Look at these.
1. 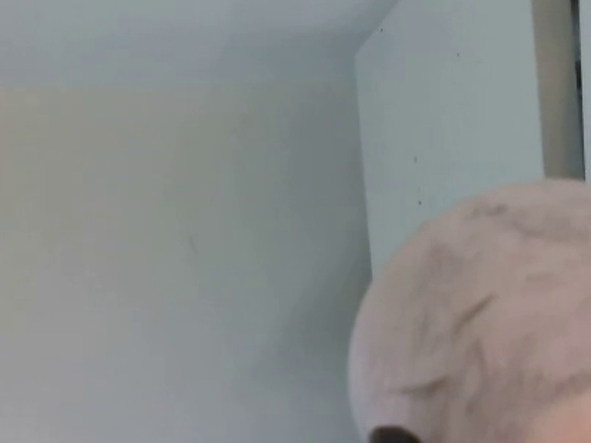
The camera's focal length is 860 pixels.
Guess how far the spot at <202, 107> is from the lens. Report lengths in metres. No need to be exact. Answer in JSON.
{"answer_m": 1.3}
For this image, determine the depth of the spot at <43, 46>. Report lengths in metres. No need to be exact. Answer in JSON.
{"answer_m": 1.1}
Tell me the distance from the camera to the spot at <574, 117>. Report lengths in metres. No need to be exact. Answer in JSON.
{"answer_m": 0.7}
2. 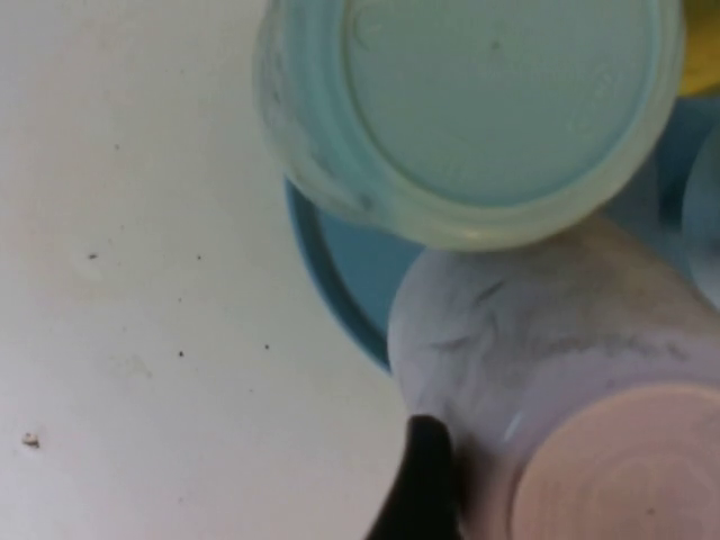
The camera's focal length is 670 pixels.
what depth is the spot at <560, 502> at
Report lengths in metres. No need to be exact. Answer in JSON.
{"answer_m": 0.1}
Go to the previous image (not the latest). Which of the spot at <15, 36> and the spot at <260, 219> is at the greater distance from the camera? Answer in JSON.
{"answer": "spot at <260, 219>"}
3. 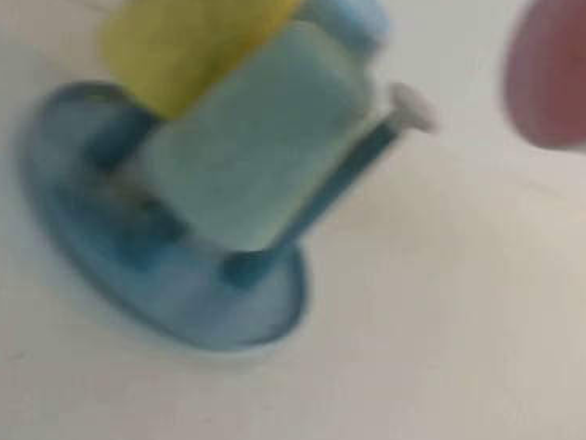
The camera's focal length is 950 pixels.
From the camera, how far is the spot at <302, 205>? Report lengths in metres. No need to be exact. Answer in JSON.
{"answer_m": 0.4}
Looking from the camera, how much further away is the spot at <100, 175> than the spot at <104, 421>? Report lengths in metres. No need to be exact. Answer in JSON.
{"answer_m": 0.1}
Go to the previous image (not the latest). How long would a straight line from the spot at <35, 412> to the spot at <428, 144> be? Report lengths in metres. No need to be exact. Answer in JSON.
{"answer_m": 0.2}
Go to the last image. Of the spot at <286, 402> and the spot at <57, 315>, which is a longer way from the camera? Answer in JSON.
{"answer": "spot at <286, 402>"}
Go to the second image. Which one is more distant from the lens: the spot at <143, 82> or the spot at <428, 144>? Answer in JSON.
{"answer": "spot at <143, 82>"}
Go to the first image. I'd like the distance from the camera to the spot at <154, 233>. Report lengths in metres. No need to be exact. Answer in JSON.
{"answer_m": 1.3}
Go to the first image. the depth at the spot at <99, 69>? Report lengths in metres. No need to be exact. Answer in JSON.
{"answer_m": 1.2}
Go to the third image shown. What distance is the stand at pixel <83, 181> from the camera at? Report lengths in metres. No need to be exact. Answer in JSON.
{"answer_m": 0.5}
